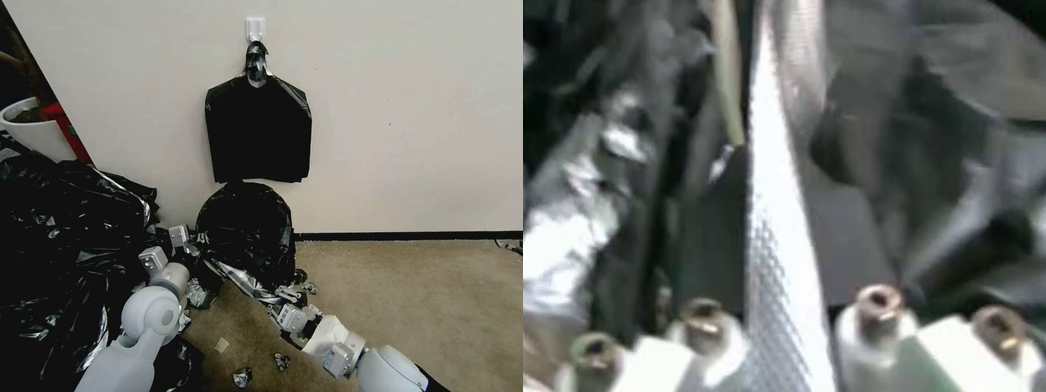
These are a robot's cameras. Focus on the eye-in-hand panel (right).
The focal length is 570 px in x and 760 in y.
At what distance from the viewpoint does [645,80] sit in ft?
1.619

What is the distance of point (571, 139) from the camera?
469 millimetres

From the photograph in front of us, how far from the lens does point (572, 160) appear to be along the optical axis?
463mm

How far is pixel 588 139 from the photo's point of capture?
18.45 inches

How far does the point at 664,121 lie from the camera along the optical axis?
50.1cm

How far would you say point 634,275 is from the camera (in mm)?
471

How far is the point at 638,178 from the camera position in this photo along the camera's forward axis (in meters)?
0.482
